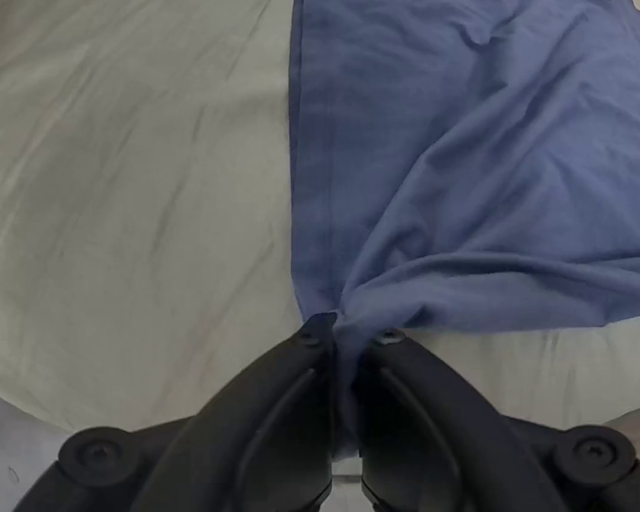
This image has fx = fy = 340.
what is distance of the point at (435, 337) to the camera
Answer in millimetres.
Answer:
163
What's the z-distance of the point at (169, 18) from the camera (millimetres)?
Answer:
212
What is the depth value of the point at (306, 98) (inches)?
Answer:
7.7
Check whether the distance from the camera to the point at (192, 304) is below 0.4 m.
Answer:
Yes
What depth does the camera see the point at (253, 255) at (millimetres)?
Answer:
171
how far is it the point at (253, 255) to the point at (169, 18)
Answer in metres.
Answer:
0.208
